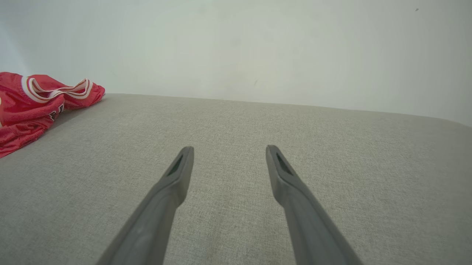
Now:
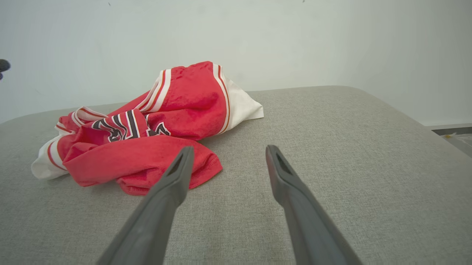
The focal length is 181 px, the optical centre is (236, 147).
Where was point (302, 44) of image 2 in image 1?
[403, 60]
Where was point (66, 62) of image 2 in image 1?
[144, 49]
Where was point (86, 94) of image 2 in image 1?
[155, 82]
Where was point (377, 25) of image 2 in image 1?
out of view
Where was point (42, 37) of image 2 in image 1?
[127, 22]
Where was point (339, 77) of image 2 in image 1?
[440, 107]
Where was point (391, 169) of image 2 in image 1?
out of view
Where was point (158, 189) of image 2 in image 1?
on the gripper
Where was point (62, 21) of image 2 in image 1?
[147, 9]
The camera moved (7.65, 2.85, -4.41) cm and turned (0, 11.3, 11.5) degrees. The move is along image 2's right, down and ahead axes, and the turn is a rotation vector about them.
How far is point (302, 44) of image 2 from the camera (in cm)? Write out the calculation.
Same point in image 1: (403, 60)
Lens distortion: too large to triangulate
Estimated depth ≈ 58.0 cm
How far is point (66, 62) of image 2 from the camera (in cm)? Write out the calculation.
Same point in image 1: (144, 49)
Lens distortion: too large to triangulate
Estimated depth ≈ 59.5 cm
